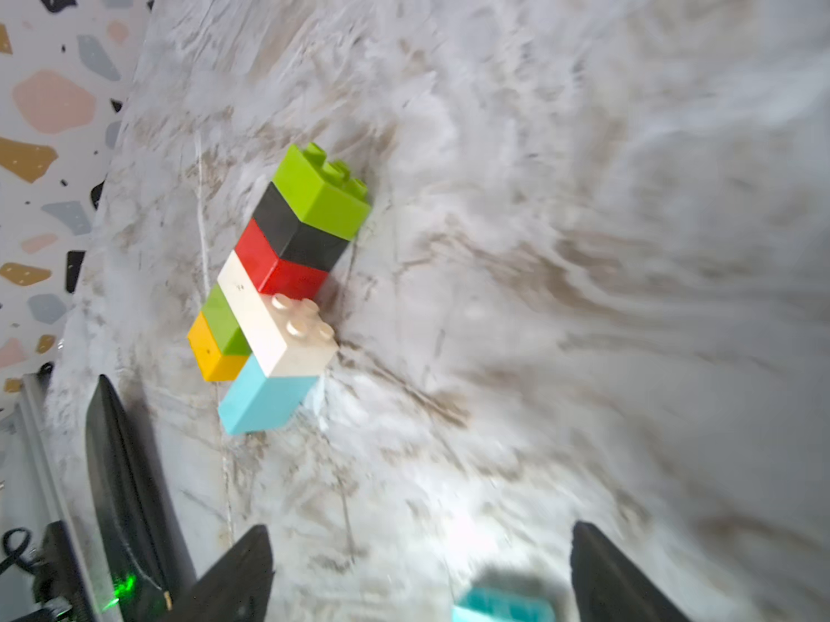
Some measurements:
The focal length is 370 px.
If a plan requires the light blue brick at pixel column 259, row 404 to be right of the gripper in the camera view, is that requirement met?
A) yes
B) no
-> B
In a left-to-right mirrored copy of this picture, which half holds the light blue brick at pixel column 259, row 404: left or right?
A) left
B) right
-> B
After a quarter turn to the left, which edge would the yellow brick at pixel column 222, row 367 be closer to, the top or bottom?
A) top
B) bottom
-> B
